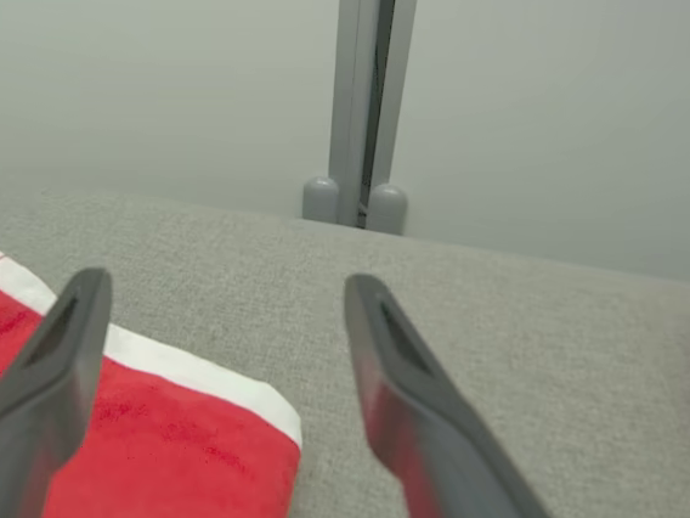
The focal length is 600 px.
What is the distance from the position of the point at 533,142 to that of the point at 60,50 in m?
0.518

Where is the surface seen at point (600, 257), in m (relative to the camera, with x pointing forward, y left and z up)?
(0.665, -0.257, 0.002)

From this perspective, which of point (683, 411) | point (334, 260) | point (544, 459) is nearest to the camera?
point (544, 459)

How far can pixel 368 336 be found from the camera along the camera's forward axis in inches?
3.76

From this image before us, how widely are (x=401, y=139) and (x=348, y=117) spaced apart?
59 mm

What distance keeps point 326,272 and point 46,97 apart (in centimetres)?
53.5

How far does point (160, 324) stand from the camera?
270mm

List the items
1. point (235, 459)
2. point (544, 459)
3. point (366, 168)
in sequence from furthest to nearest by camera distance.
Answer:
1. point (366, 168)
2. point (544, 459)
3. point (235, 459)

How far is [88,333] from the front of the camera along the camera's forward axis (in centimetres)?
8.5

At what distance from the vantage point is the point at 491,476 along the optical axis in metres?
0.073

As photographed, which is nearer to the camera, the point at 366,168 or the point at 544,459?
the point at 544,459

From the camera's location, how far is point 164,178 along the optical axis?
70.7cm

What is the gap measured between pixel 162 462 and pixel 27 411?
111mm

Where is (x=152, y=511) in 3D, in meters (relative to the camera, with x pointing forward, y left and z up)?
(0.157, 0.053, -0.070)

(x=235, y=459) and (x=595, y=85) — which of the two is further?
(x=595, y=85)

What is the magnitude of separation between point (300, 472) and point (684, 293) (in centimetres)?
24.9

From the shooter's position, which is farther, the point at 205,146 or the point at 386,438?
the point at 205,146

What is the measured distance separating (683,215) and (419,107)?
0.268 m

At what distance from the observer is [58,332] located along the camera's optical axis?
85mm

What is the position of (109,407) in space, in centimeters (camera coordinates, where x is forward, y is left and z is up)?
(17.9, 7.4, -4.7)

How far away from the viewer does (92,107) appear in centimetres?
66.9

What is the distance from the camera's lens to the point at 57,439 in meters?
0.074

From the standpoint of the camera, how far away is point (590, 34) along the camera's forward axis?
21.47 inches
